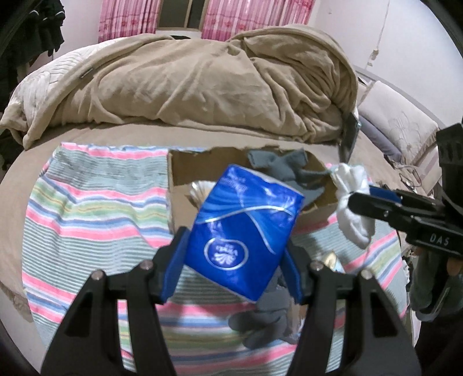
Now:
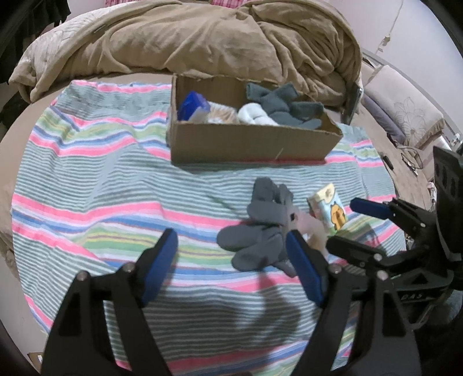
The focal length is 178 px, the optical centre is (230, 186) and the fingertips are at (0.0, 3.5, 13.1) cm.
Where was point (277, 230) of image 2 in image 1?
[282, 311]
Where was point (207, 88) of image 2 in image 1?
[205, 161]
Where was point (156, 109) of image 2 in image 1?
[153, 182]
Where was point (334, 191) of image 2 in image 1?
[335, 260]
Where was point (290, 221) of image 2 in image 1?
[294, 303]
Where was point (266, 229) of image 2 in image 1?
[272, 312]
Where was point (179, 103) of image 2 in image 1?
[177, 184]
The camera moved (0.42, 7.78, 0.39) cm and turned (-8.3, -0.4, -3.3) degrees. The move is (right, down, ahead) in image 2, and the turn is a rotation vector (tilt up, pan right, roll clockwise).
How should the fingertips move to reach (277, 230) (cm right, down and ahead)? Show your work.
Match in image 1: (282, 311)
Lens distortion: too large to triangulate
Estimated depth ~ 16.7 cm
Right of the camera ~ 4.7 cm
Down from the camera ~ 4.3 cm
Offset = (right, down, depth) - fingertips = (4.7, 4.3, 16.7) - (0.0, 3.5, 13.1) = (4.7, 0.8, 3.6) cm
Would closing now pinch that exact spot? no
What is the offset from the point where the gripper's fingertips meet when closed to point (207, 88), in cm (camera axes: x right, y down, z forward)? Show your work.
Match in image 1: (205, 161)
Lens distortion: too large to triangulate
Estimated depth ~ 24.3 cm
Right of the camera ~ -3.5 cm
Down from the camera ~ -15.2 cm
Offset = (right, down, depth) - fingertips = (-3.5, -15.2, 24.3) - (0.0, 3.5, 13.1) = (-3.5, -18.7, 11.2) cm
Would closing now pinch that exact spot? no
